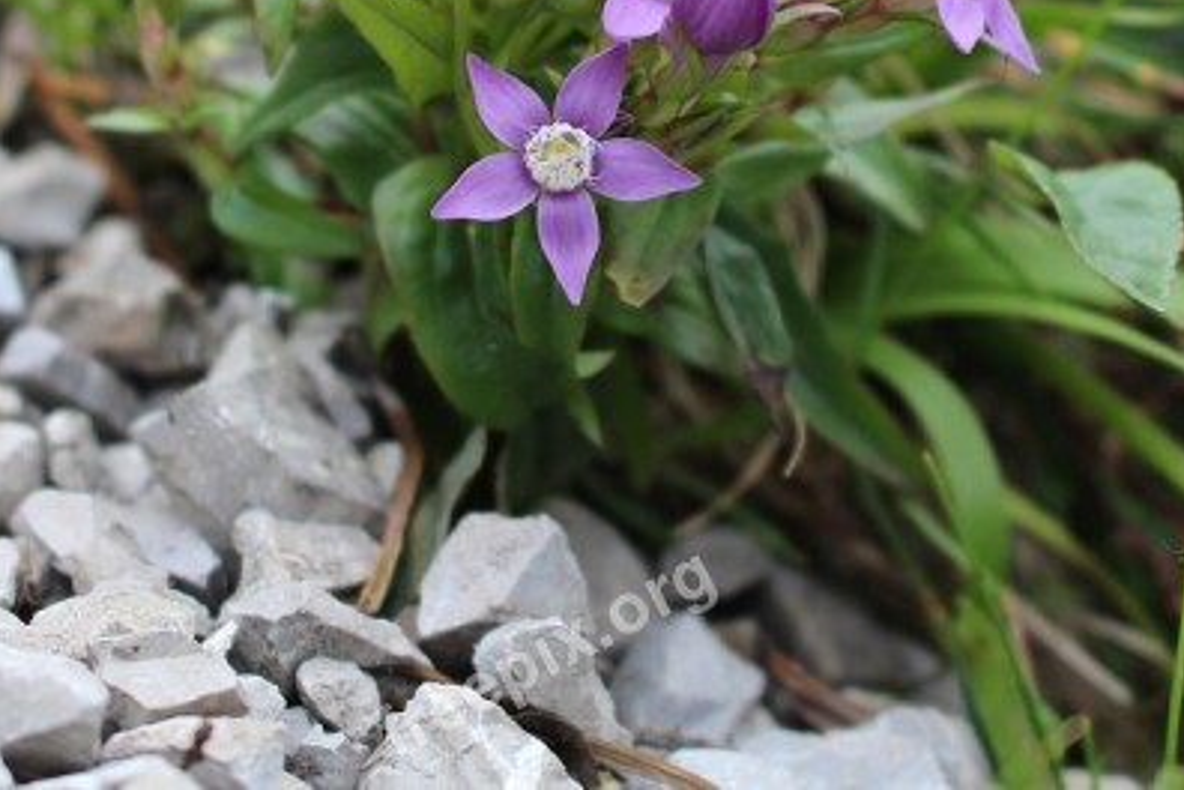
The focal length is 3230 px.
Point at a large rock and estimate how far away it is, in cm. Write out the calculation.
Location: (497, 582)
Edges: (417, 608), (572, 558)
Size in pixels = sqrt((572 - 417)**2 + (608 - 558)**2) = 163 px
Real size ~ 1.6 cm
Depth = focal length * real size / size in pixels = 3230 * 1.6 / 163 = 31.7 cm
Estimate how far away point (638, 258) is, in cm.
30.5
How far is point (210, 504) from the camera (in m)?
0.329
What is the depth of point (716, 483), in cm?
36.2
